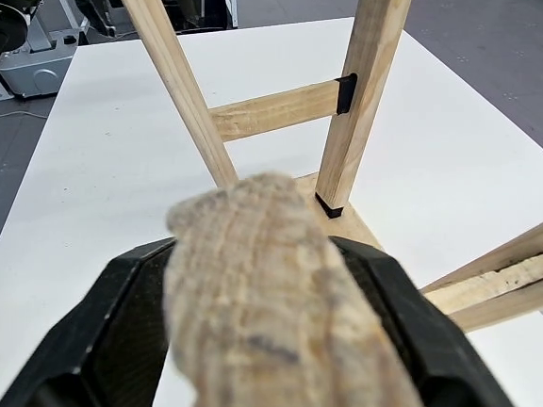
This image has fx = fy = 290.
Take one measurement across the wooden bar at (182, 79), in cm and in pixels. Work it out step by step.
Actual size ~ 1.6 cm
Edge pixels: (167, 87), (193, 75)
Size in the image = sqrt((193 - 167)**2 + (87 - 75)**2) = 29 px
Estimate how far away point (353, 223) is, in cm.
30.9
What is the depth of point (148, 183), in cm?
37.3
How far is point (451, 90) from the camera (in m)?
0.470
